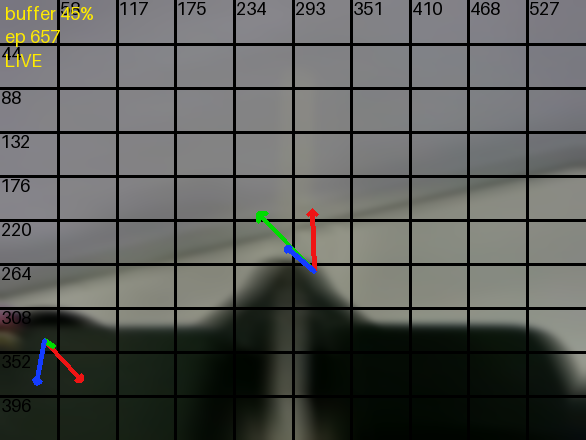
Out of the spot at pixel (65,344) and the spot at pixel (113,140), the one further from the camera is the spot at pixel (113,140).
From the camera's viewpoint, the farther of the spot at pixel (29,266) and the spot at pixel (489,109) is the spot at pixel (29,266).
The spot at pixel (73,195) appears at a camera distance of 29.5cm.
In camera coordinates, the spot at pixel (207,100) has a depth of 24.5cm.
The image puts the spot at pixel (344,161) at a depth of 32.4cm.
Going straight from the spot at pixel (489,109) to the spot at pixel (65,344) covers 34.6cm.
